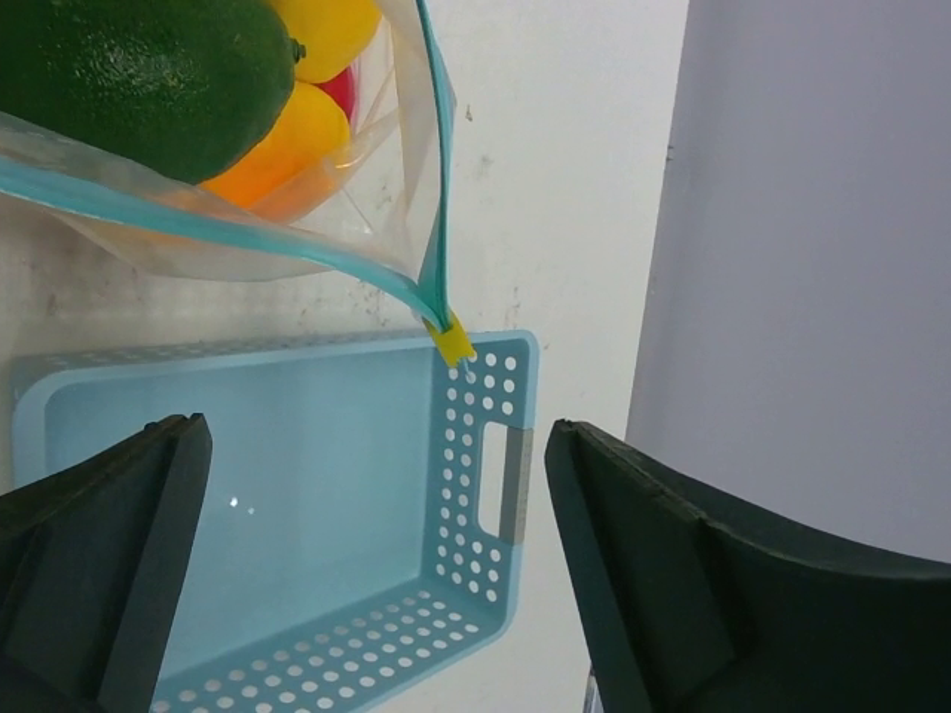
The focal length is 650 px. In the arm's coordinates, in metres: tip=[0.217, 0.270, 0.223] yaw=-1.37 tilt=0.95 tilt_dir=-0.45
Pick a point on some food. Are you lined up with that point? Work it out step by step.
Food: pixel (155, 77)
Going straight down, the gripper lands at: (148, 355)
Error right in the picture ~ -0.027 m
Error up in the picture ~ 0.084 m
Picture right, in the arm's axes = (cos(yaw), sin(yaw)) = (cos(-1.37), sin(-1.37)) = (0.199, -0.980)
Picture up, in the arm's axes = (-sin(yaw), cos(yaw)) = (0.980, 0.199)
Move = error right * picture right + error up * picture up = -0.027 * (0.199, -0.980) + 0.084 * (0.980, 0.199) = (0.077, 0.043) m
New position = tip + move = (0.217, 0.270) + (0.077, 0.043) = (0.294, 0.313) m
Distance to move = sqrt(0.077**2 + 0.043**2) = 0.088 m
Lined up (within 0.02 m)? 0.088 >= 0.02, so no
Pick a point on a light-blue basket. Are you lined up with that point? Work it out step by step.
Light-blue basket: pixel (352, 580)
Going straight down, the gripper lands at: (148, 355)
Error right in the picture ~ 0.157 m
Error up in the picture ~ -0.184 m
Picture right, in the arm's axes = (cos(yaw), sin(yaw)) = (cos(-1.37), sin(-1.37)) = (0.199, -0.980)
Picture up, in the arm's axes = (-sin(yaw), cos(yaw)) = (0.980, 0.199)
Move = error right * picture right + error up * picture up = 0.157 * (0.199, -0.980) + (-0.184) * (0.980, 0.199) = (-0.149, -0.190) m
New position = tip + move = (0.217, 0.270) + (-0.149, -0.190) = (0.068, 0.080) m
Distance to move = sqrt((-0.149)**2 + (-0.190)**2) = 0.241 m
Lined up (within 0.02 m)? 0.241 >= 0.02, so no
